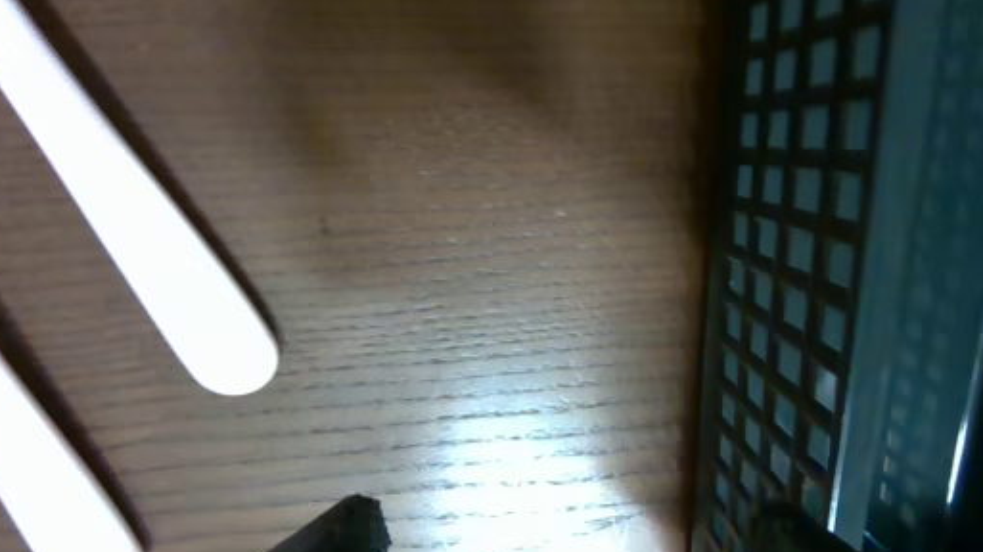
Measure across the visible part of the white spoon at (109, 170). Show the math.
Physical size ≈ 1.8 cm
Endpoints: (71, 197), (134, 154)
Apparent size = √((134 − 71)² + (197 − 154)²) = 76 px
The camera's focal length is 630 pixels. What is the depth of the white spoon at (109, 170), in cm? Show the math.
Depth = focal length × physical size / apparent size = 630 × 1.8 / 76 = 14.9 cm
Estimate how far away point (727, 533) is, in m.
0.173
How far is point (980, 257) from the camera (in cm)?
19.6
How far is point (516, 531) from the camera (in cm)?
19.4
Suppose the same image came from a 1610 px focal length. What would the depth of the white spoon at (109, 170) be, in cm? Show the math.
Depth = focal length × physical size / apparent size = 1610 × 1.8 / 76 = 38.1 cm
